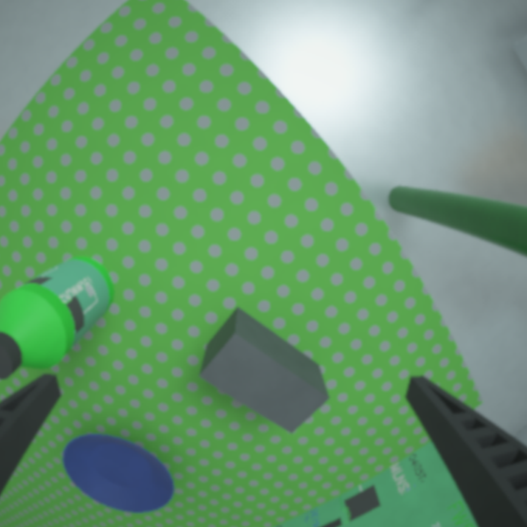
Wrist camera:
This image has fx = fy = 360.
Your fingertips get to the plate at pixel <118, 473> if you move the hand 14.9cm left, 29.9cm down and 23.2cm forward.
For the TCP to aim directly at the spot at pixel <295, 210>, the required in-plane correction is 5.3cm right and 3.2cm up.
With respect to the gripper tips, the lateral displacement of the block is 2.6cm right.
Seen from the wrist camera, the bottle is offset from the fingertips by 12.8cm left.
In the pointing direction, the distance still to close between the jaws and the spot at pixel <295, 210> is 22.4cm.
To line the gripper up with the spot at pixel <65, 158> in its own frame, it must move 8.5cm up.
Aligning the TCP with the spot at pixel <25, 312> requires a shift to the left.
